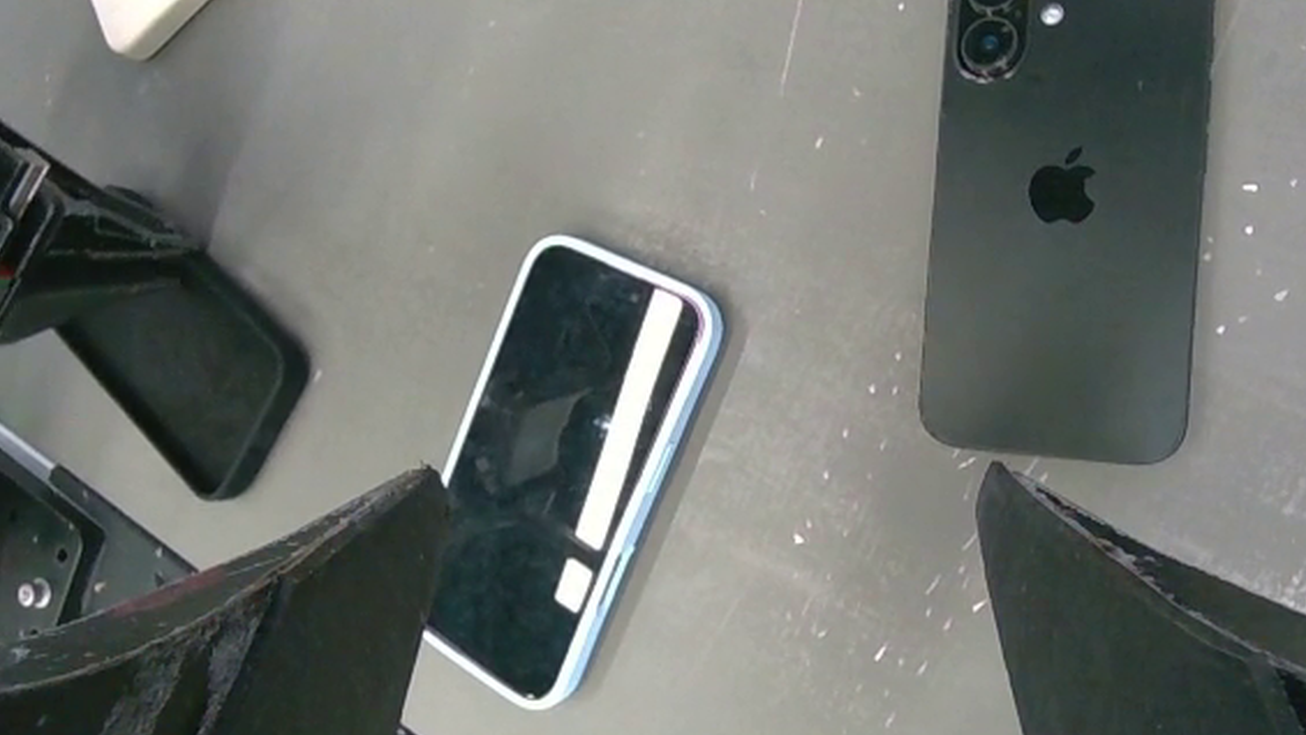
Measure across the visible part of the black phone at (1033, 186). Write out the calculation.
Real span ≈ 7.0 cm
Edges: (937, 180), (1200, 199)
Apparent span = √((1200 - 937)² + (199 - 180)²) = 264 px
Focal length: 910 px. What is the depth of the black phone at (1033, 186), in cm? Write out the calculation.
Depth = focal length · real span / apparent span = 910 · 7.0 / 264 = 24.1 cm
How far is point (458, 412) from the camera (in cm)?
33.4
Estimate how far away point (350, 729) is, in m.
0.11
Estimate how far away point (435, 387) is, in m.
0.34
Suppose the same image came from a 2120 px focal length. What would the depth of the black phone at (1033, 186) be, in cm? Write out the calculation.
Depth = focal length · real span / apparent span = 2120 · 7.0 / 264 = 56.2 cm
